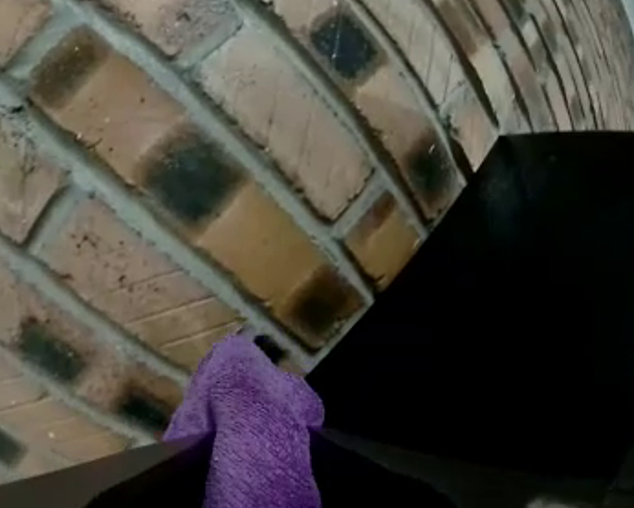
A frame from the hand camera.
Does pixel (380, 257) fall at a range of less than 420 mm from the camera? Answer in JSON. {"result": true}
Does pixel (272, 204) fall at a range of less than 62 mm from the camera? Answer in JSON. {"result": false}
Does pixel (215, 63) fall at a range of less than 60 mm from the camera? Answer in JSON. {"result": false}
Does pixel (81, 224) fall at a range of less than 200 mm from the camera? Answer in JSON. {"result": true}
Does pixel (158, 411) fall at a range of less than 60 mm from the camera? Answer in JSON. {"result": false}
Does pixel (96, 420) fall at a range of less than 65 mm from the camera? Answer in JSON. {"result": false}
